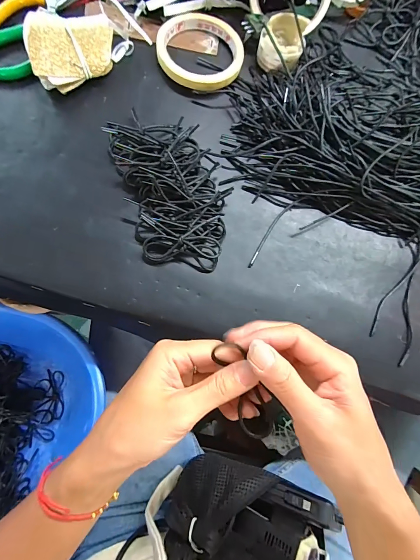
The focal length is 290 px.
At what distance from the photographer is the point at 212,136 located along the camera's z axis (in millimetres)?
317

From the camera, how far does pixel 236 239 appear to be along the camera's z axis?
29.7 centimetres

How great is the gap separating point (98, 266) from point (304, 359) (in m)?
0.194

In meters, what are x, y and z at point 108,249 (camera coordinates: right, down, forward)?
(-0.096, -0.028, 0.277)

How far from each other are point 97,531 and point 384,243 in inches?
17.46

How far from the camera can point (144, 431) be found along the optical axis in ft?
0.574

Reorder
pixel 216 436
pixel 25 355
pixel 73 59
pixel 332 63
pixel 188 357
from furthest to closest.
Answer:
pixel 216 436, pixel 25 355, pixel 332 63, pixel 73 59, pixel 188 357

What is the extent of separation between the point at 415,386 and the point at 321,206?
0.668ft

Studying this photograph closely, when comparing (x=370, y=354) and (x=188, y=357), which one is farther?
(x=370, y=354)

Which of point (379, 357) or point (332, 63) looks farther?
point (332, 63)

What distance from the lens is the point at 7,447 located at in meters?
0.435

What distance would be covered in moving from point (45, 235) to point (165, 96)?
0.194 m

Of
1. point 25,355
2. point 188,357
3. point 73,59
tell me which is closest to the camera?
point 188,357

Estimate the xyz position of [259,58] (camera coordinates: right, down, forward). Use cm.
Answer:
(5.6, -25.0, 33.1)

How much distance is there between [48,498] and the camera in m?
0.186

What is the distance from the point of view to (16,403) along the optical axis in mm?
469

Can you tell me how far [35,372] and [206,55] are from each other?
1.696 ft

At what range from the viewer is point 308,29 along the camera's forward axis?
343 mm

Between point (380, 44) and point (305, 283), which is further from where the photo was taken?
point (380, 44)

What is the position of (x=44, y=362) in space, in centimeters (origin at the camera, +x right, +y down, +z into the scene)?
(-27.0, 13.4, 47.8)

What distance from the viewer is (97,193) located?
285 mm

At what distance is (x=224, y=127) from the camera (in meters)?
0.324

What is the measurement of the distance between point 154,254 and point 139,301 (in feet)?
0.150
